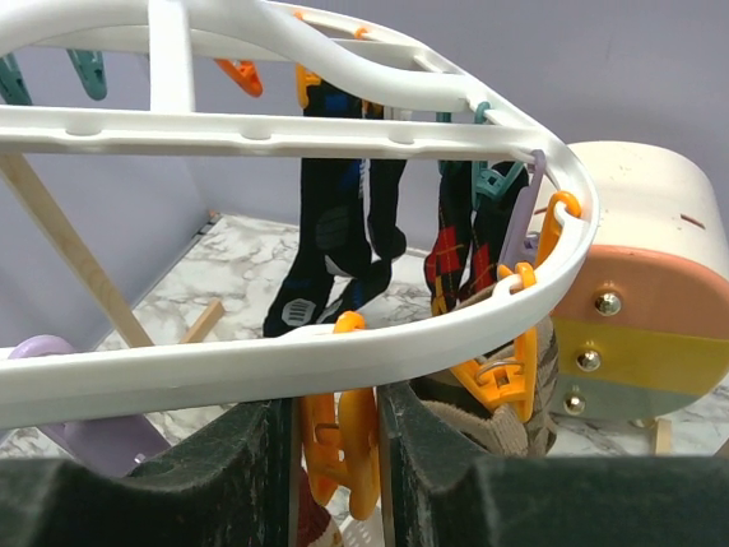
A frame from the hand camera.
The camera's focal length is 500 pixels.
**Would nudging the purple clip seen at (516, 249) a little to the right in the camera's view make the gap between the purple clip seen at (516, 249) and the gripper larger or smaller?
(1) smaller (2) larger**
2

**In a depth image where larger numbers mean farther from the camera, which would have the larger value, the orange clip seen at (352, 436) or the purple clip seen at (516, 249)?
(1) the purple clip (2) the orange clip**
1

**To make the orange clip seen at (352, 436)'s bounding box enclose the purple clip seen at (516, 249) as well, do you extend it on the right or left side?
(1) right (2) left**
1

